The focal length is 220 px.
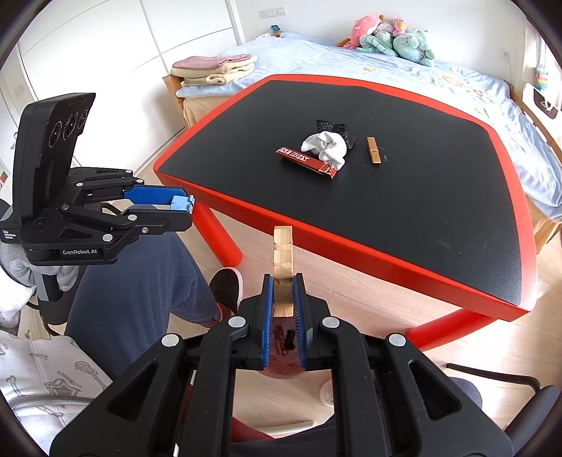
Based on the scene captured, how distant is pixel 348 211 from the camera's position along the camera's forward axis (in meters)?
0.247

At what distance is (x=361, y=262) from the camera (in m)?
0.231

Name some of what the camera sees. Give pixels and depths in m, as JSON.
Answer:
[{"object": "wooden clothespin", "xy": [283, 257], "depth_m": 0.132}]

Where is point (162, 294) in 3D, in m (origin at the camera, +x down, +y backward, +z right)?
(0.101, -0.280, -0.178)

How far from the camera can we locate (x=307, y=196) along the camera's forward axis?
0.270 m

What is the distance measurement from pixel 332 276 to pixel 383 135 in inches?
19.04

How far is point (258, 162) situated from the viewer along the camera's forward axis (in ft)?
1.064

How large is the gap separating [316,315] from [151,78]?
5.542ft

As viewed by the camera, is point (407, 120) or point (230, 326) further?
point (407, 120)

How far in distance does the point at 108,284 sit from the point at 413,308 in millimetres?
762

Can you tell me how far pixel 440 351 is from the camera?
0.462m

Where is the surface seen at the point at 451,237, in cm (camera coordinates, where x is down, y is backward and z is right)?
(1.2, -20.1, 20.5)

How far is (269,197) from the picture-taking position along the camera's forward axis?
0.279 metres

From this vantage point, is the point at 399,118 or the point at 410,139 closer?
the point at 410,139

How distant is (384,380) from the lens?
0.052m

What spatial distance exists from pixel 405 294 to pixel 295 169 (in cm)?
57.2

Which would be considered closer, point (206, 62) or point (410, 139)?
point (410, 139)

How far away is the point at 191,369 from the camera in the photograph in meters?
0.059
